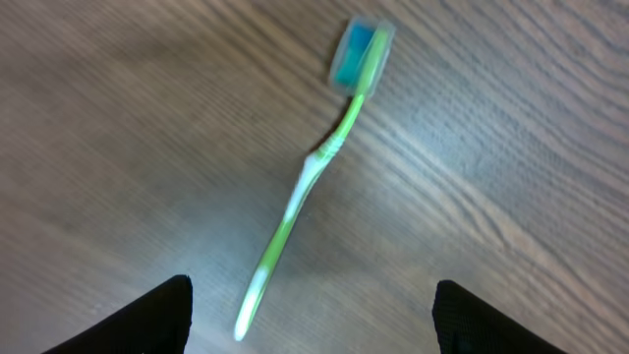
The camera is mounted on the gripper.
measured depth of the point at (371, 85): 16.2cm.
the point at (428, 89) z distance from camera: 16.7cm.
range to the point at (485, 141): 17.1cm.
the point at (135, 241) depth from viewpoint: 18.5cm.
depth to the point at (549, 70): 16.4cm.
